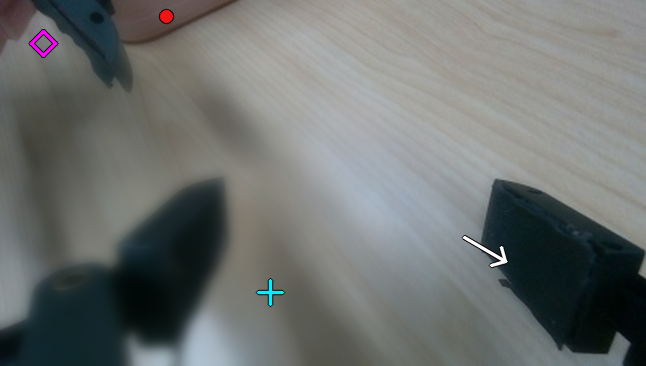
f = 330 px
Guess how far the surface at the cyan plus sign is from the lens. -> 124 mm
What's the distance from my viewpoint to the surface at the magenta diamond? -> 241 mm
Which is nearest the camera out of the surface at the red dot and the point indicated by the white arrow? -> the point indicated by the white arrow
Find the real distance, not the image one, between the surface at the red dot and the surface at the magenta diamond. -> 102 mm
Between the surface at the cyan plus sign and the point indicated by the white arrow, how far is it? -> 80 mm
